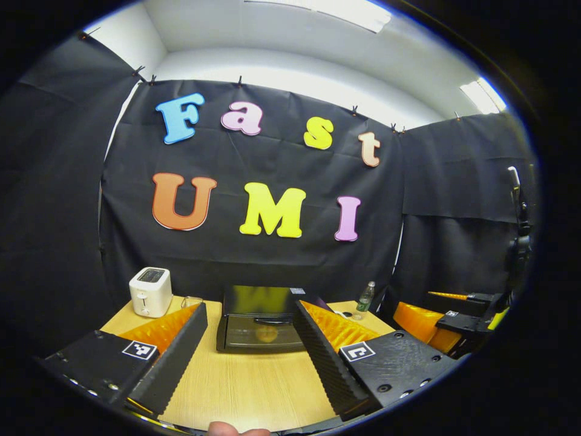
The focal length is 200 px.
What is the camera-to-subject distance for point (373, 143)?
113.5cm

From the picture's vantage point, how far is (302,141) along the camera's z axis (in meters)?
1.000

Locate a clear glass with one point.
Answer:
(191,301)

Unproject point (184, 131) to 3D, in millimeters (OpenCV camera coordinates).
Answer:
(-508, -509, 778)

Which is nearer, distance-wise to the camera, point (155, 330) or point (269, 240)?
point (155, 330)

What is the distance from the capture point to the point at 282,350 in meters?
0.445

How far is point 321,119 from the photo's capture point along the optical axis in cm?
104.5

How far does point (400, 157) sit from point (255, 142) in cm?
98.5

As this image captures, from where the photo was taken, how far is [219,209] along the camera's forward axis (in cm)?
85.2

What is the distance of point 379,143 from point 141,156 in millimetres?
1423

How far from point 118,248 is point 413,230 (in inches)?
64.50

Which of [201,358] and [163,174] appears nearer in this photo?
[201,358]

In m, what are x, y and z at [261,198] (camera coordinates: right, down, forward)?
(-0.140, -0.108, 0.922)

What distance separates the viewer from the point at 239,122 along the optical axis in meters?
0.886

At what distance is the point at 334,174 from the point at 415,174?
601 millimetres

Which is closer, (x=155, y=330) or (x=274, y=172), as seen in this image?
(x=155, y=330)

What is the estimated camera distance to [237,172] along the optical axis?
2.905 feet

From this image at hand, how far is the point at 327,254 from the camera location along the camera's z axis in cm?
102.6
